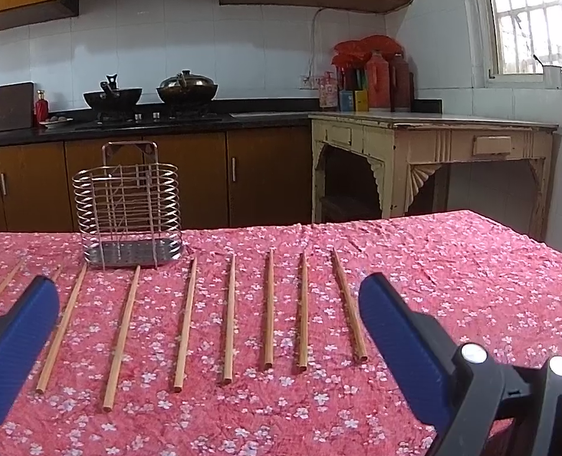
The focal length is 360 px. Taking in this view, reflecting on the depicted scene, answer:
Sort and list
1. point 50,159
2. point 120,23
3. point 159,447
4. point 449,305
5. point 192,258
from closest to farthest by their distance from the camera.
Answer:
point 159,447
point 449,305
point 192,258
point 50,159
point 120,23

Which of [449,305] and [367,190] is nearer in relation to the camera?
[449,305]

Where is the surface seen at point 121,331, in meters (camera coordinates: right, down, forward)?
(-0.150, 0.106, 0.321)

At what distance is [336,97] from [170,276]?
6.126 ft

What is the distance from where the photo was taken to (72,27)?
163.9 cm

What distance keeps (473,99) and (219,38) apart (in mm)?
1453

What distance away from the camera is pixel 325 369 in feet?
0.98

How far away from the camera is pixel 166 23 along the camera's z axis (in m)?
1.79

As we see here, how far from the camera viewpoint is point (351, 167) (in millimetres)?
1680

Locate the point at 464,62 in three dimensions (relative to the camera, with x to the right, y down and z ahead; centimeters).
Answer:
(95.5, -76.0, 150.0)

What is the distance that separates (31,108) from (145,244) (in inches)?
73.59

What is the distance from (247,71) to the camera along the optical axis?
1997 mm

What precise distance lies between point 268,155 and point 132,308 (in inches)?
52.24

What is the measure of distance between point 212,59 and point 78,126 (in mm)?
880

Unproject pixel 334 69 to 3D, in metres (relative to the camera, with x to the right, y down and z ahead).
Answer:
(0.360, -0.956, 2.067)

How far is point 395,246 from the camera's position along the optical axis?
57.0cm

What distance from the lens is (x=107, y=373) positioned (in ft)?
0.88

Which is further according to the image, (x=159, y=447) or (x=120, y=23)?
(x=120, y=23)

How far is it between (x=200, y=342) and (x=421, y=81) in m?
2.04

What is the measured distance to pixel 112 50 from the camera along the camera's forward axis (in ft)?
5.75

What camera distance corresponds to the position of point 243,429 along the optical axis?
23.3 cm

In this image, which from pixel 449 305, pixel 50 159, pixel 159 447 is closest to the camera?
pixel 159 447

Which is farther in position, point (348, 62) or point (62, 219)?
point (348, 62)
